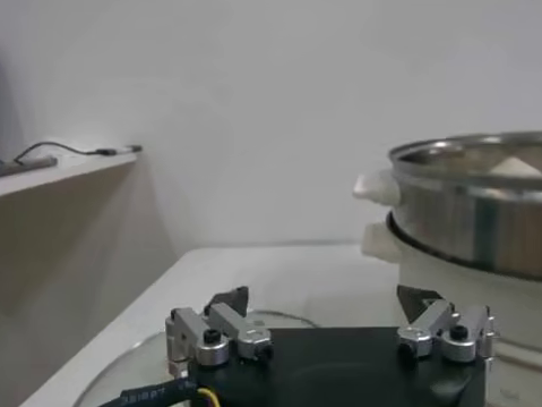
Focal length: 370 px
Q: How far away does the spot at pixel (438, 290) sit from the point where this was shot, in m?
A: 0.307 metres.
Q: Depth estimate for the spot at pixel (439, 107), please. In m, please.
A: The camera is 0.655 metres from the spot at pixel (439, 107).
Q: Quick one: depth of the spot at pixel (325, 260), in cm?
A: Close to 69.1 centimetres.
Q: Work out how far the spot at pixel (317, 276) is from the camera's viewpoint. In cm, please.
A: About 63.1 centimetres.
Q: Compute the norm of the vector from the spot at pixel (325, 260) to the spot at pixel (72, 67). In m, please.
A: ~0.632 metres
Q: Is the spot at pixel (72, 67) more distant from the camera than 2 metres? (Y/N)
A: N.
